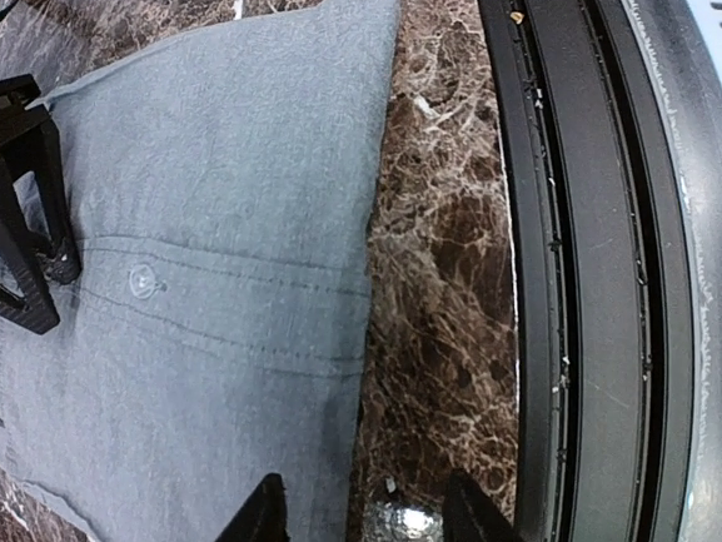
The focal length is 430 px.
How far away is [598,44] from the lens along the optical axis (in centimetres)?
12.6

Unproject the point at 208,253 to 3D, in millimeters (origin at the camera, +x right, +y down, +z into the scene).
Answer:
(-58, -7, 156)

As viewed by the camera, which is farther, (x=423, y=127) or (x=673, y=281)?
(x=423, y=127)

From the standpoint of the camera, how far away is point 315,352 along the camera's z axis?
140mm

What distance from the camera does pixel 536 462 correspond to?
0.119 meters

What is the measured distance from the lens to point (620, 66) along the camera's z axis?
0.404 ft

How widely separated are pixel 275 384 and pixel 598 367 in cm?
10.6

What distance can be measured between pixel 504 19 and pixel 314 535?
0.668 feet

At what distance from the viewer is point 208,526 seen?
0.147m

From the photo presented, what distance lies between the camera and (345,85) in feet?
0.476

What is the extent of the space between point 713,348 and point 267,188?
16.2 cm

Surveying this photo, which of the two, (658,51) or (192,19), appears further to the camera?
(192,19)

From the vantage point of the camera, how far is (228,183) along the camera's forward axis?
0.513 feet

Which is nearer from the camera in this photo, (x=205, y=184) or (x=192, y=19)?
(x=205, y=184)

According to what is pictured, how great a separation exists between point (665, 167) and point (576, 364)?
0.235ft

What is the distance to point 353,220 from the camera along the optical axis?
141 mm

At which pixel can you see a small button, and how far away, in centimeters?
(142, 282), 16.5 centimeters

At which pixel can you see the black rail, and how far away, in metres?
(567, 274), 0.124 metres

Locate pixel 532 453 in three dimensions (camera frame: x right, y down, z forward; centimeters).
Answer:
(5.4, 5.8, 12.0)
